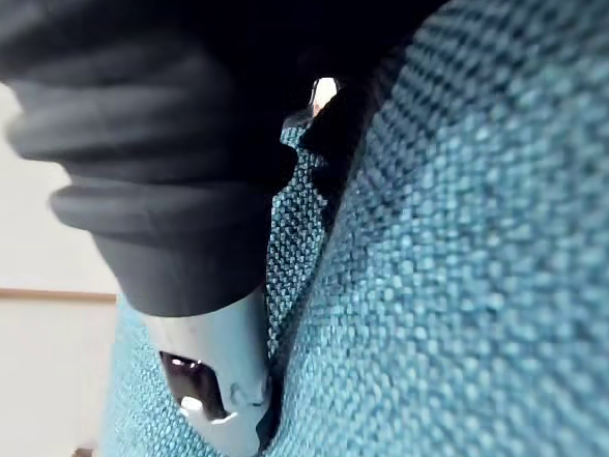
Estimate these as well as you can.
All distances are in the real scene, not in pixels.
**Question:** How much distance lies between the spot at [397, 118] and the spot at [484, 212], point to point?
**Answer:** ~24 mm

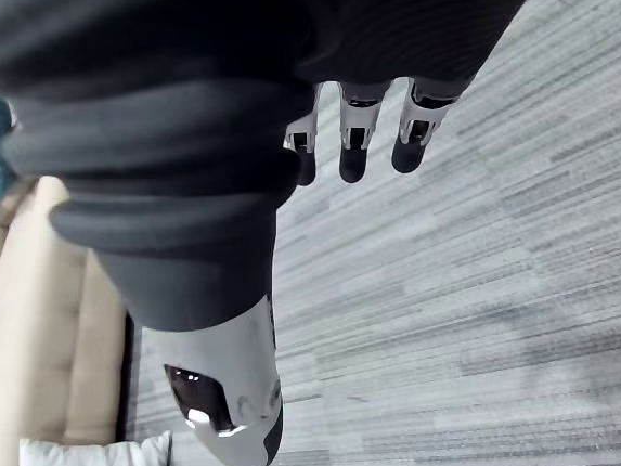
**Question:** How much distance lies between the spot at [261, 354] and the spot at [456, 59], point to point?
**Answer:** ~88 mm

